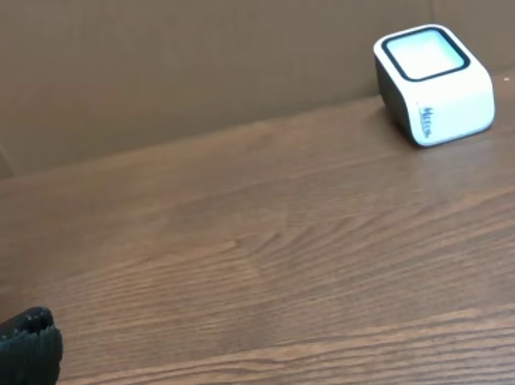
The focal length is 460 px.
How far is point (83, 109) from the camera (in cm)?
64.9
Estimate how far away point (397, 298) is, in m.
0.31
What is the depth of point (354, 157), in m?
0.48
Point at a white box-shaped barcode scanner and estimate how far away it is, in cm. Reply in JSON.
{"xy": [435, 86], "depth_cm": 44.7}
